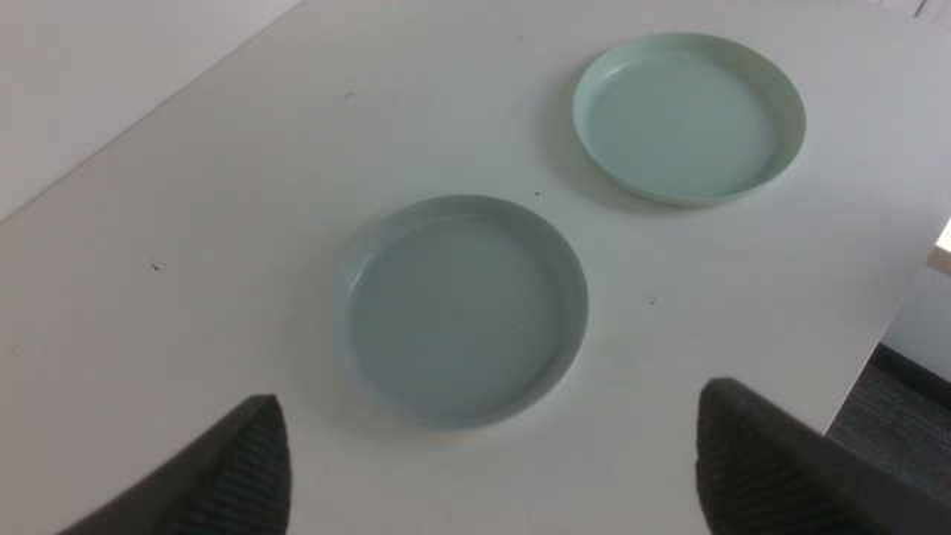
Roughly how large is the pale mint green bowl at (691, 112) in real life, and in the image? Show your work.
True size ≈ 19.0 cm
Opposite edges: (574, 119), (804, 119)
Apparent size = 804 − 574 = 230 px
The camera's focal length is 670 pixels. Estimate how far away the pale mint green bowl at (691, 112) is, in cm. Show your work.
Depth = focal length × true size / apparent size = 670 × 19.0 / 230 = 55.3 cm
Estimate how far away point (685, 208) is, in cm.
53.9
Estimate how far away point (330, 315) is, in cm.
48.2
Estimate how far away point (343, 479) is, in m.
0.44
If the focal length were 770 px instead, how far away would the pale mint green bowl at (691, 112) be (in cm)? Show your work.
Depth = focal length × true size / apparent size = 770 × 19.0 / 230 = 63.6 cm
